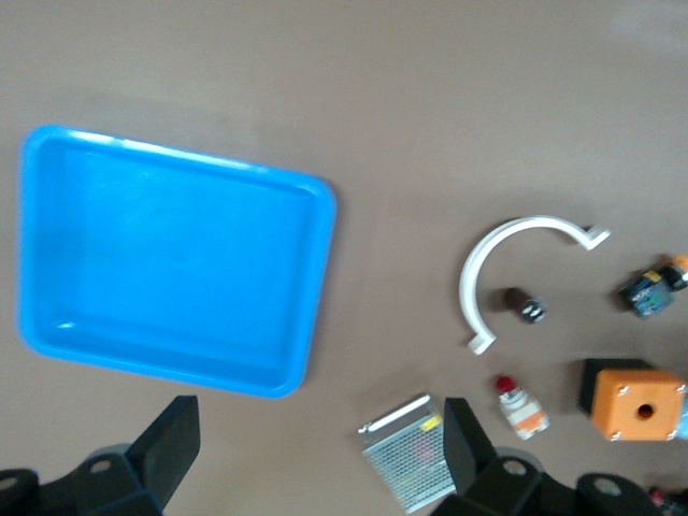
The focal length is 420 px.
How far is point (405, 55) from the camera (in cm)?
43.7
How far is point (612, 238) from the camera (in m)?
0.481
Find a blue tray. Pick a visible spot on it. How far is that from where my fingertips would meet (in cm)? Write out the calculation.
Where the fingertips would meet: at (321, 420), depth: about 16.4 cm
Blue tray: at (173, 262), depth: about 48.5 cm
Forward = object depth - fingertip depth = 48.5 - 16.4 = 32.1 cm
Right of the fingertips: about -19.3 cm
Down from the fingertips: about -6.2 cm
Straight-line distance = sqrt(forward^2 + right^2 + down^2) = sqrt(32.1^2 + (-19.3)^2 + (-6.2)^2) = 38.0 cm
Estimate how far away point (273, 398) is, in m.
0.493
